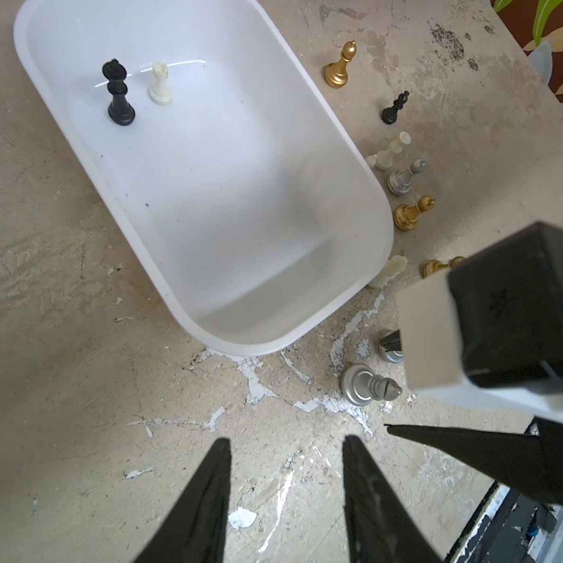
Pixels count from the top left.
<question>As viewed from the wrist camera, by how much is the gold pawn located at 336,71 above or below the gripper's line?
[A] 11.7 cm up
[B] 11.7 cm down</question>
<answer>[A] 11.7 cm up</answer>
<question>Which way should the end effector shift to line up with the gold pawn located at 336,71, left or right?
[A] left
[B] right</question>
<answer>[B] right</answer>
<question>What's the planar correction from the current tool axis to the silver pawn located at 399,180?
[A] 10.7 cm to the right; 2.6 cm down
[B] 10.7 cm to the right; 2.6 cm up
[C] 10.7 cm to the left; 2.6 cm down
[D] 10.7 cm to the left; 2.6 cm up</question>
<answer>[B] 10.7 cm to the right; 2.6 cm up</answer>
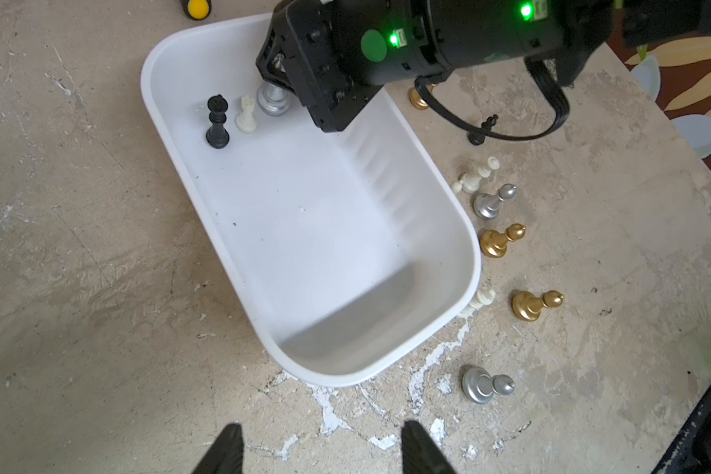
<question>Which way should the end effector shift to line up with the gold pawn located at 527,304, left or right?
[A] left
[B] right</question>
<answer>[B] right</answer>
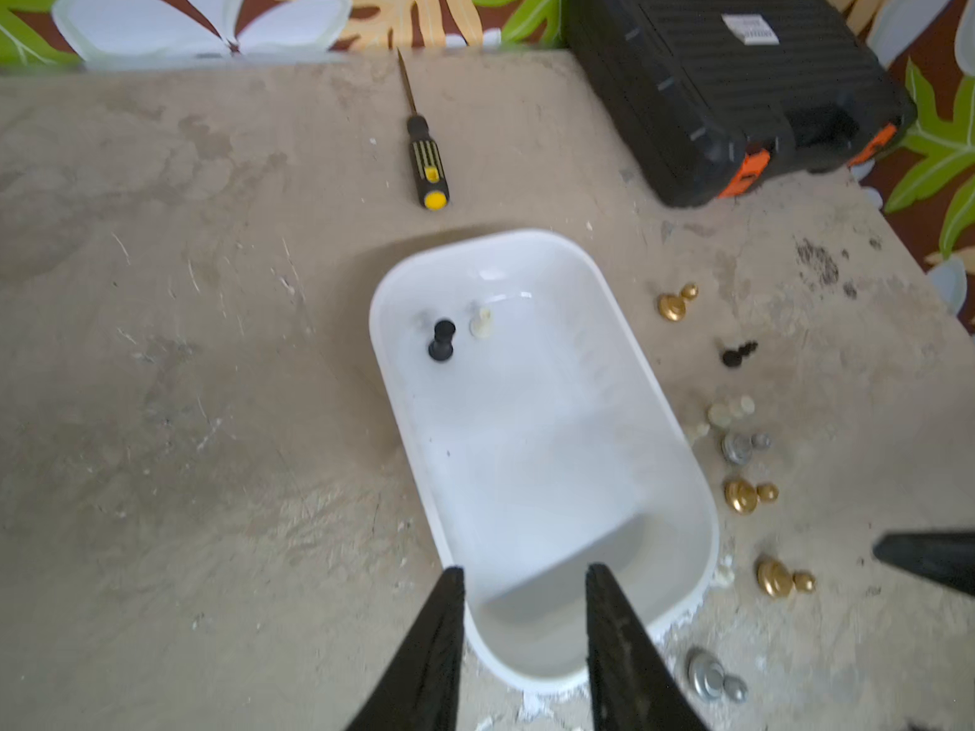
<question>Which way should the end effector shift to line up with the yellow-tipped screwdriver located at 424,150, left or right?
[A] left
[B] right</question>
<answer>[A] left</answer>
